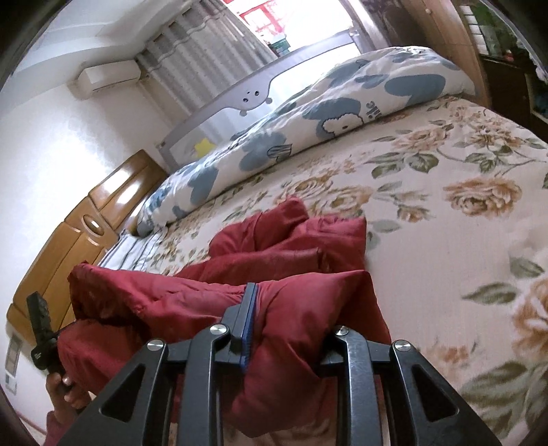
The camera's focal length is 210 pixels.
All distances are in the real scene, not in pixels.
A straight line from point <426, 263> to point <98, 249> would be 151.5 centimetres long.
A string stretched from point <329, 161> to point <375, 96> would measure 35.9 centimetres.
The camera is separated from point <98, 249> by 95.8 centimetres.
Seen from the camera, point <235, 363> lies at a depth of 6.5 centimetres.
Point <426, 263> sits 24.8 centimetres from the camera.
